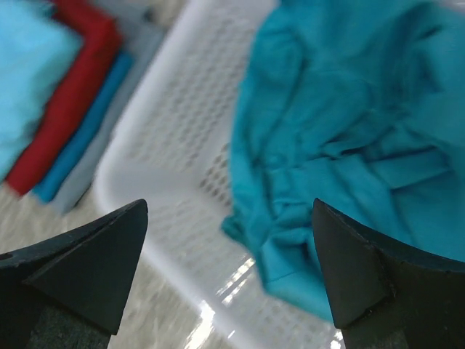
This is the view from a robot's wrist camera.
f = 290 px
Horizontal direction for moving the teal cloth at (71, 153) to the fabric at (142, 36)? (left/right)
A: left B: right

B

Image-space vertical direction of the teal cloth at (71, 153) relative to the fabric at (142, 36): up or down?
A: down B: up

A

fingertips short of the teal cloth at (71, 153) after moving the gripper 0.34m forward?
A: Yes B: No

B

